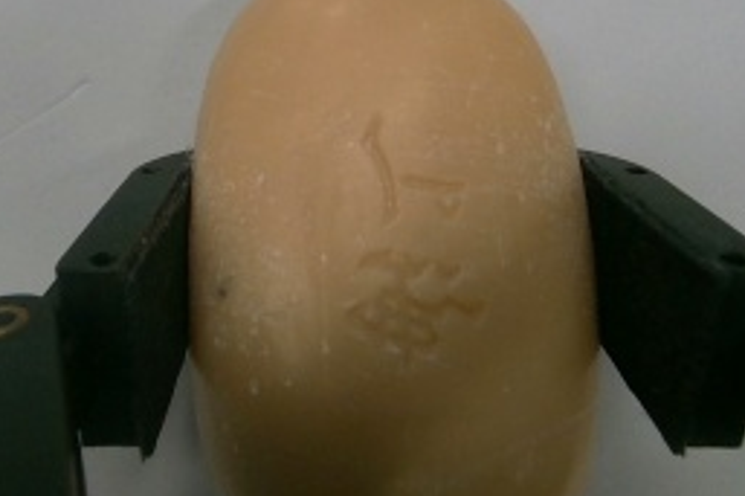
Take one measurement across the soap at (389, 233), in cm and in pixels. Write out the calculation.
Real span ≈ 5.1 cm
Opposite edges: (192, 233), (587, 233)
Span in the image = 587 - 192 = 395 px
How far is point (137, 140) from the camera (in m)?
0.11
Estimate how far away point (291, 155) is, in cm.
7.5
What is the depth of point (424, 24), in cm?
8.1
